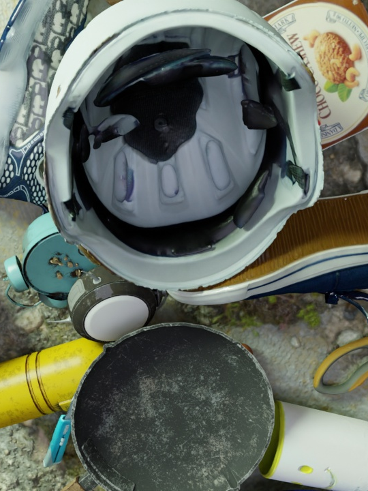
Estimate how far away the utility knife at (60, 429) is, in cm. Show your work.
Opposite edges: (70, 399), (51, 466)
Physical size across the line of sight: about 7.5 cm
Size in the image = sqrt((70 - 51)^2 + (466 - 399)^2) = 70 px
Focal length: about 630 px
Depth = focal length * physical size / size in the image = 630 * 7.5 / 70 = 67.5 cm
